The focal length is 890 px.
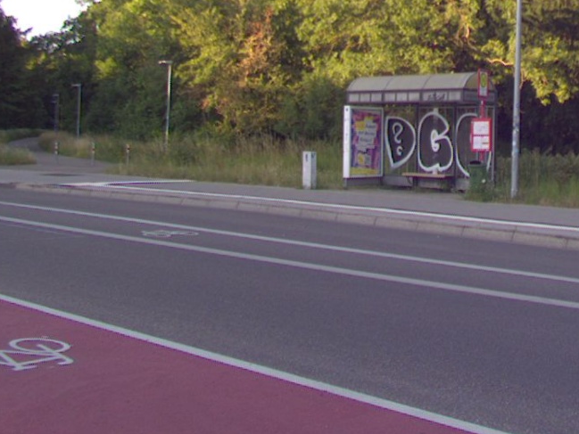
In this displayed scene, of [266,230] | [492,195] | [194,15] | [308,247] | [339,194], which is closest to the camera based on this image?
[308,247]

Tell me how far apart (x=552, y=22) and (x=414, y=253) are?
32657 mm

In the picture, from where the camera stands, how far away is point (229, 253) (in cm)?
1209

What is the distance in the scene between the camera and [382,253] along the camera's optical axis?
12.2 meters

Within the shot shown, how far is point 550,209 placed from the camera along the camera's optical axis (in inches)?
715

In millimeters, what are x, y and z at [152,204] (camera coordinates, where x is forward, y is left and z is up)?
(21282, 3024, 327)

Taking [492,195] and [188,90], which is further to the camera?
[188,90]

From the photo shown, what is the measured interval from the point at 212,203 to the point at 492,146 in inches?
246

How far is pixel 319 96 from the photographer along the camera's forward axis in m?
33.0

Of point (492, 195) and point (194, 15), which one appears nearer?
point (492, 195)

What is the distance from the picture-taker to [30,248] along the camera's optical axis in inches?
496

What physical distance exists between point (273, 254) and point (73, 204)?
10.5m

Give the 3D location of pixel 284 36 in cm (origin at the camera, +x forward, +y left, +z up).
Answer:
(4050, 21, 796)

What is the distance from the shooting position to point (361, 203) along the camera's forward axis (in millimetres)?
19477

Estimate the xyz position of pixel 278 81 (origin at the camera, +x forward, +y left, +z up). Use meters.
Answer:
(40.82, 0.44, 5.98)

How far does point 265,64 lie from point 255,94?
4.82ft

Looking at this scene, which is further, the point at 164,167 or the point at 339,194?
the point at 164,167

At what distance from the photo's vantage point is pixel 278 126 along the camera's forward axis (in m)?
39.1

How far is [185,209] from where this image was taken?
19593 millimetres

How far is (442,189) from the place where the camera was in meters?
22.7

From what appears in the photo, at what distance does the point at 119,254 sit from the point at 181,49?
29881mm

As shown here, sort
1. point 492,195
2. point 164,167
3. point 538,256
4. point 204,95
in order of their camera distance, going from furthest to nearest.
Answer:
1. point 204,95
2. point 164,167
3. point 492,195
4. point 538,256

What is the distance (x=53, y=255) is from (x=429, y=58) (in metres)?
24.5
